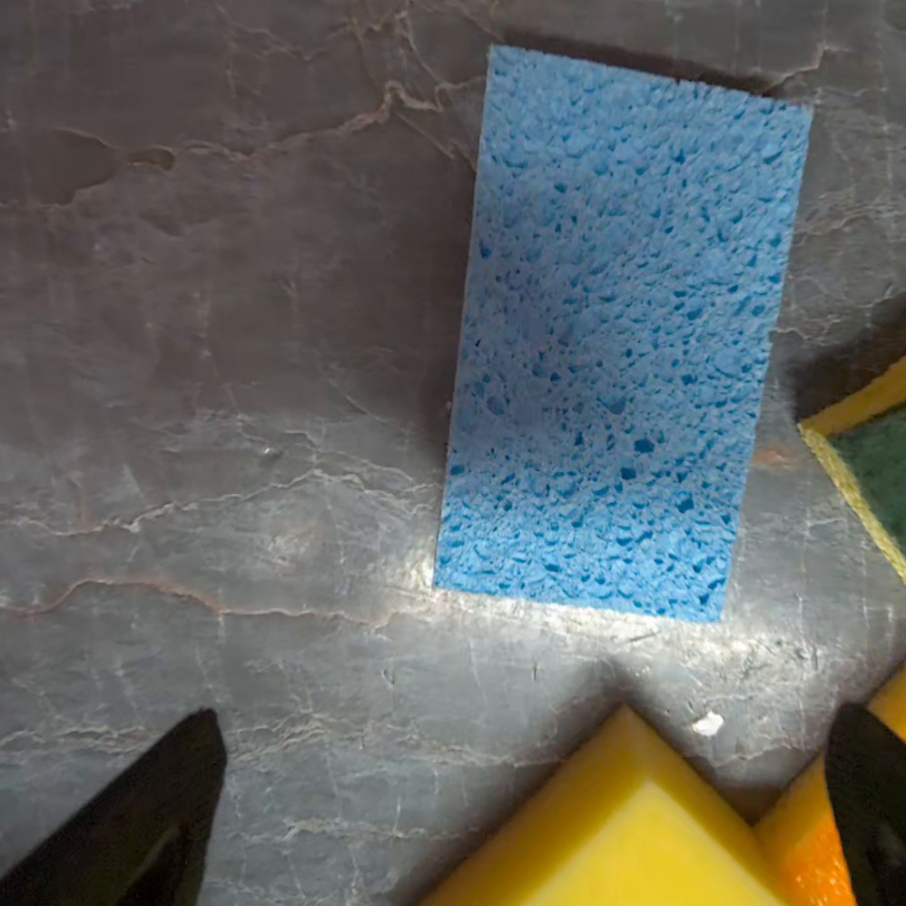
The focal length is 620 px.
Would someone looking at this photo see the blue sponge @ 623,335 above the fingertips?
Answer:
yes
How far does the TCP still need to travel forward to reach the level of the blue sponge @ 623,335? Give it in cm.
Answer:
7.5
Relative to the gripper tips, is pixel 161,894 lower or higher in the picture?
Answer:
lower
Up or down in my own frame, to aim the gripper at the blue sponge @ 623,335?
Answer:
up
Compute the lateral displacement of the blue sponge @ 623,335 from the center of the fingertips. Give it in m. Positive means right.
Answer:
0.025
